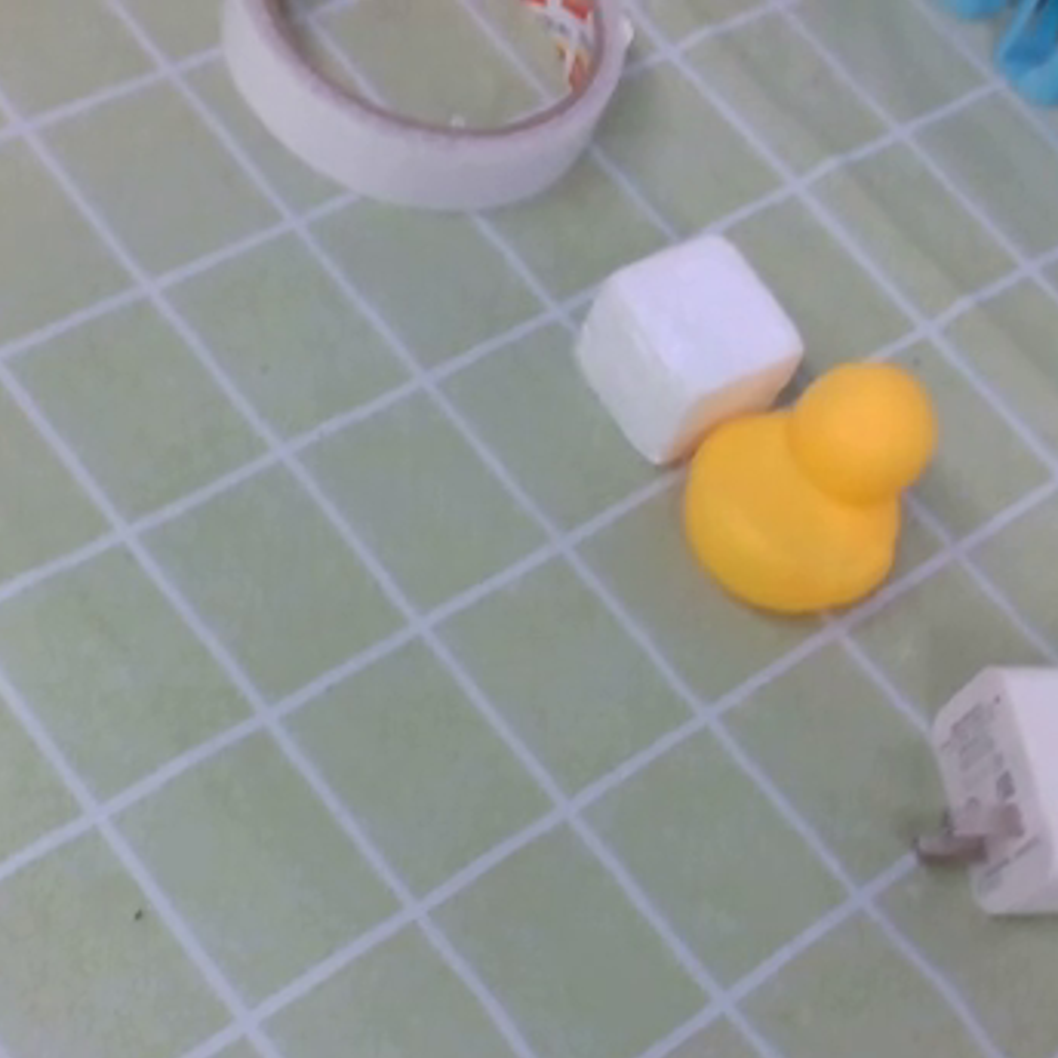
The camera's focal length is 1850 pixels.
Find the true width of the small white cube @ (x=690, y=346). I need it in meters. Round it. About 0.04 m.
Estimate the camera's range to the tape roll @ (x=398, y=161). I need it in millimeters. About 431 mm.
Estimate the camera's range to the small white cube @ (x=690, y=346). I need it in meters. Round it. About 0.41 m.
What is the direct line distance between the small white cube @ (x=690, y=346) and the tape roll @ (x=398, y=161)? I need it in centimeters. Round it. About 8 cm.
